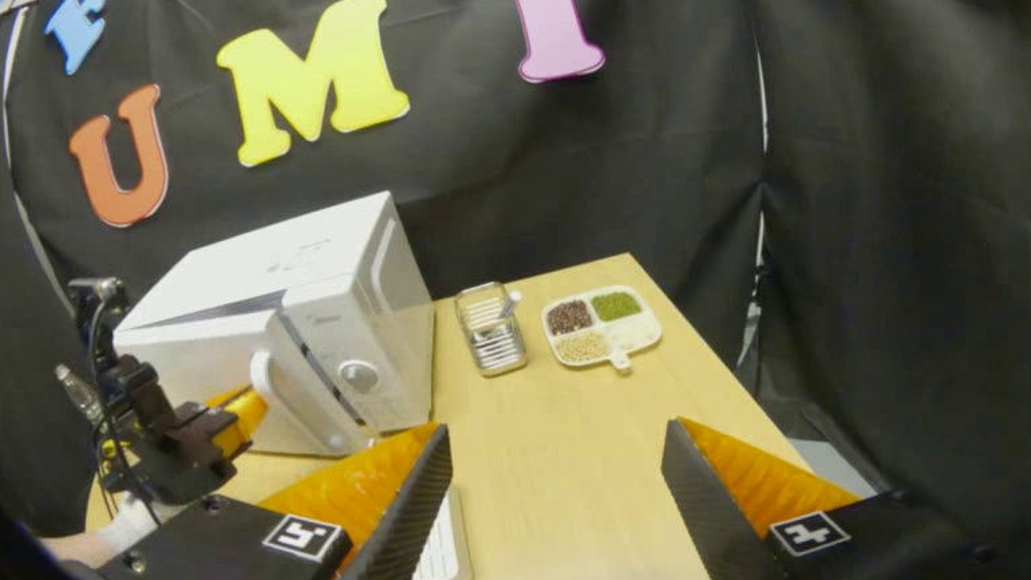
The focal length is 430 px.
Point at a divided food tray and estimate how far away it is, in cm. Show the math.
Location: (601, 324)
Edges: (544, 327), (662, 327)
Size in the image = 662 - 544 = 118 px
Physical size ≈ 17.1 cm
Distance from the camera = focal length · physical size / size in the image = 430 · 17.1 / 118 = 62.3 cm
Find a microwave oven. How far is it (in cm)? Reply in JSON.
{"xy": [296, 320], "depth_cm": 36.2}
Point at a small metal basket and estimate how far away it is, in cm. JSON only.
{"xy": [490, 327], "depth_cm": 56.2}
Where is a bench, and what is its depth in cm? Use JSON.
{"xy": [565, 466], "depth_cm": 40.6}
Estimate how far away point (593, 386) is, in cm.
51.2
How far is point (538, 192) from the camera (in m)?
0.825
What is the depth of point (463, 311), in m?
0.587
